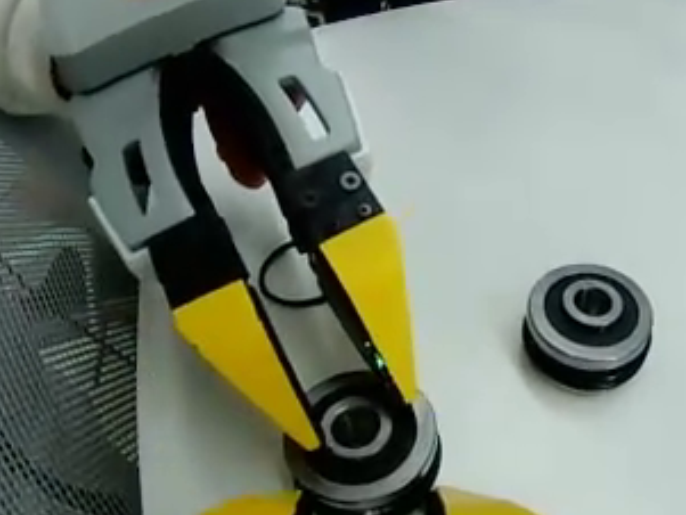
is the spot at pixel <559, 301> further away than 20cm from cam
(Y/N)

N

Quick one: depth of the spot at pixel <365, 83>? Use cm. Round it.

~36cm

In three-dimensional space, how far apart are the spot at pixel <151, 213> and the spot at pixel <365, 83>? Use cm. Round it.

~28cm

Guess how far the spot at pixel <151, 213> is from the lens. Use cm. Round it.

~12cm

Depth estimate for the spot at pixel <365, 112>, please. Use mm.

~317mm

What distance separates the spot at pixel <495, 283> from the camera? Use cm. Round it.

~17cm

